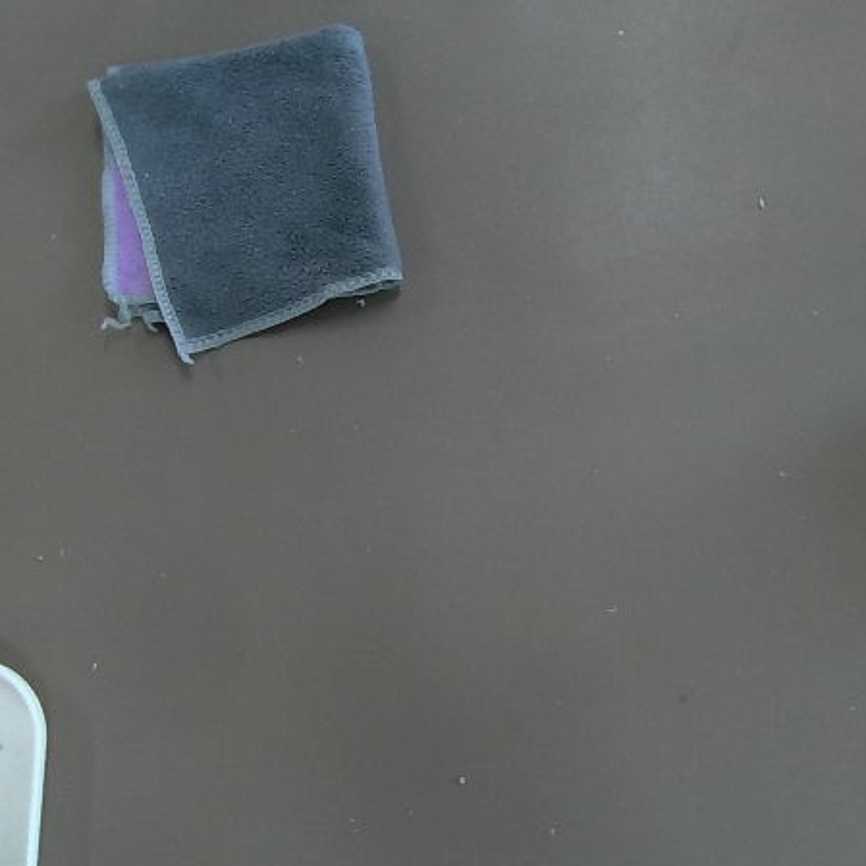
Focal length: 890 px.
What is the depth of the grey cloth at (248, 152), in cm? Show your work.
Real size ≈ 12.4 cm
Opposite edges: (222, 53), (291, 316)
Size in the image = √((291 − 222)² + (316 − 53)²) = 272 px
Depth = focal length × real size / size in the image = 890 × 12.4 / 272 = 40.6 cm
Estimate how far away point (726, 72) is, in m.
0.399
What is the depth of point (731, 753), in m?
0.365
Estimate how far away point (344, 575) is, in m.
0.383
